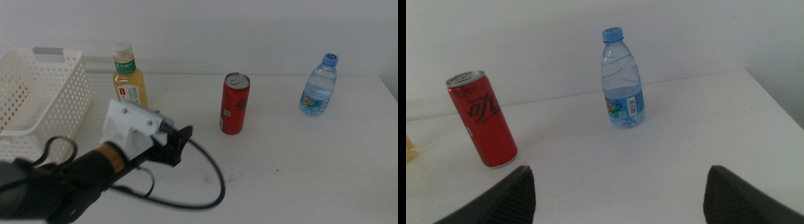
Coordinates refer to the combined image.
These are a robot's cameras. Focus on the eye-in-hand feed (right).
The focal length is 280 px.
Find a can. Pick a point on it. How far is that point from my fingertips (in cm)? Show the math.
Where the fingertips would meet: at (618, 189), depth ≈ 11.9 cm
Can: at (482, 118), depth ≈ 41.1 cm
Forward = object depth − fingertip depth = 41.1 − 11.9 = 29.2 cm
Right of the fingertips ≈ -17.9 cm
Down from the fingertips ≈ -2.5 cm
Straight-line distance = √(forward² + right² + down²) = √(29.2² + (-17.9)² + (-2.5)²) = 34.3 cm
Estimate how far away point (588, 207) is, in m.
0.34
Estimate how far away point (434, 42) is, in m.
0.62
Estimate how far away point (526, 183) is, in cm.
10.8
